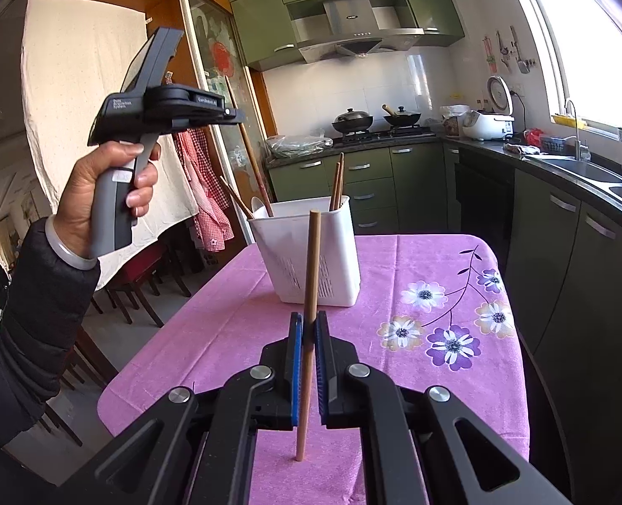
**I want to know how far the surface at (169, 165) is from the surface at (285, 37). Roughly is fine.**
About 131 centimetres apart.

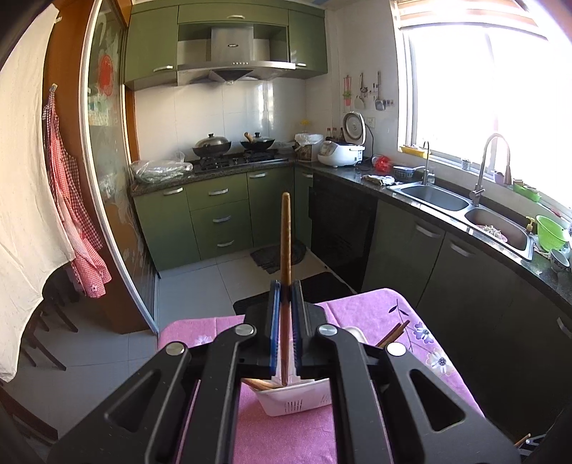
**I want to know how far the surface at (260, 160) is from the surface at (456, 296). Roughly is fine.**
About 161 centimetres apart.

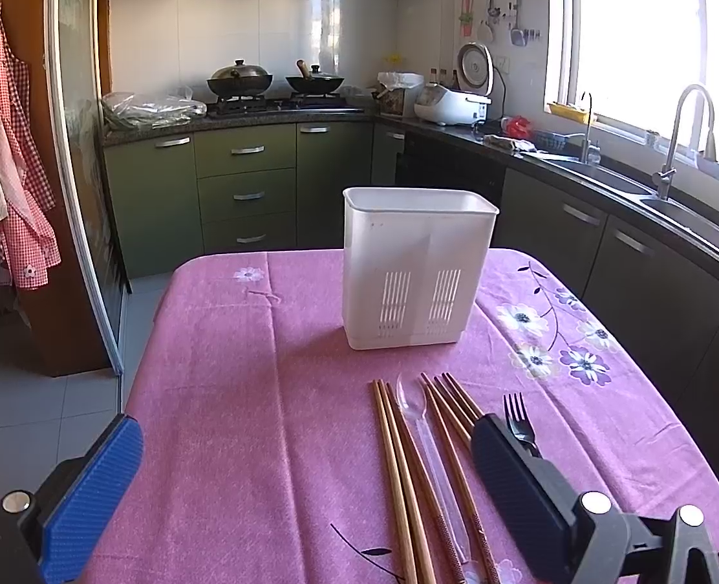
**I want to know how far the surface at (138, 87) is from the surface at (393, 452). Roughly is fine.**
About 220 centimetres apart.

